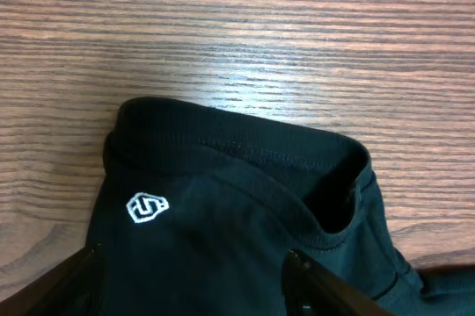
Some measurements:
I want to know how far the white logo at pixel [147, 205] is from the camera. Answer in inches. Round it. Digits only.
6

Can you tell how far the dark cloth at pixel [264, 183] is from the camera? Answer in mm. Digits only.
143

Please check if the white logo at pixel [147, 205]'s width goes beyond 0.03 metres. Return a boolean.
false

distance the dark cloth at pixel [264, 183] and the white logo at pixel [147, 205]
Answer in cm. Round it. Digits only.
6

